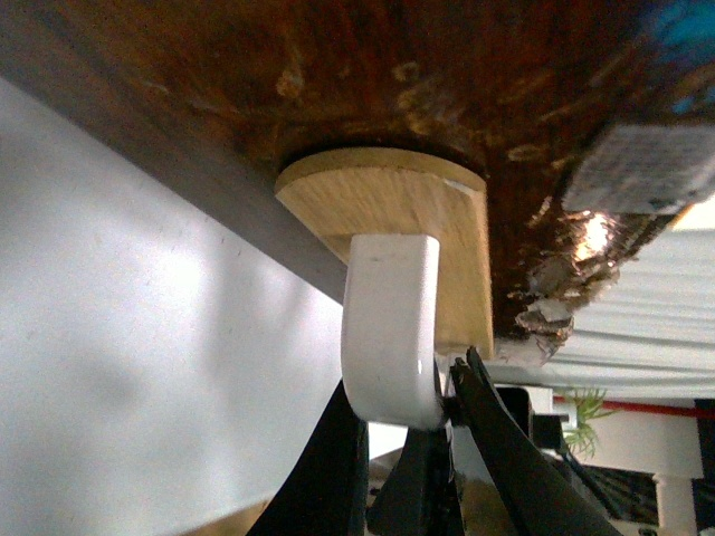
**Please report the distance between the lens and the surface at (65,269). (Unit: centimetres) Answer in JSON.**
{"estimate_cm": 15.0}

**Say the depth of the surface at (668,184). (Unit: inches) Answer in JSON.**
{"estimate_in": 2.4}

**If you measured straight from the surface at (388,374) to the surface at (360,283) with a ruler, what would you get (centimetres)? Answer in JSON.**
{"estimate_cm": 1.5}

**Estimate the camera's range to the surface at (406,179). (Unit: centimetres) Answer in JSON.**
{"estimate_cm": 6.1}

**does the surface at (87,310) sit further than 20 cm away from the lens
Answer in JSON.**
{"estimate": false}

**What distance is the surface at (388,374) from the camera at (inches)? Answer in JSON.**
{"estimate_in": 2.7}

